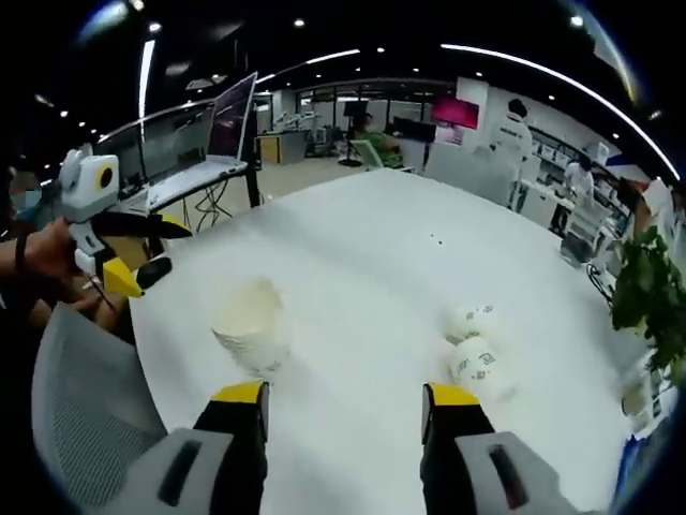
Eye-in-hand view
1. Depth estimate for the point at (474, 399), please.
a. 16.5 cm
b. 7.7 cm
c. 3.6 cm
b.
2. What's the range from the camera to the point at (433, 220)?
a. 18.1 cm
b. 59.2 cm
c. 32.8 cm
b.
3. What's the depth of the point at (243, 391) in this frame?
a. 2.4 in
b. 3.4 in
b.
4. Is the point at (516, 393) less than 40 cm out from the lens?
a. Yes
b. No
a.
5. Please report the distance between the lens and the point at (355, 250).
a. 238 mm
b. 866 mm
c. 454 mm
c.
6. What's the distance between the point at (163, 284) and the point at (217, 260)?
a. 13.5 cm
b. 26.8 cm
a.
